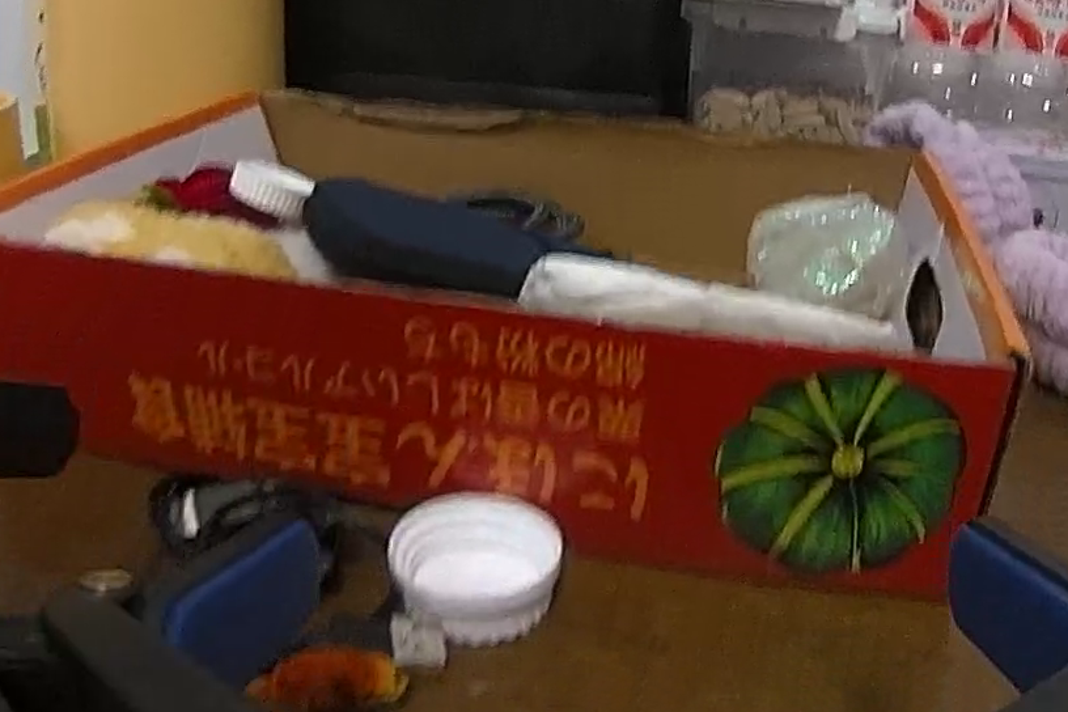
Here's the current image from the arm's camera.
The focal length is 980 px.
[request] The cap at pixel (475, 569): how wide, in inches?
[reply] 1.6 in.
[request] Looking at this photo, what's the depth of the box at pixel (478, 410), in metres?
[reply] 0.235 m.
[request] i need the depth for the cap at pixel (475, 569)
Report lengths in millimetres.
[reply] 218 mm.
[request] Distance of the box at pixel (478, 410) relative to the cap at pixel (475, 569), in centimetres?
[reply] 4.0 cm.
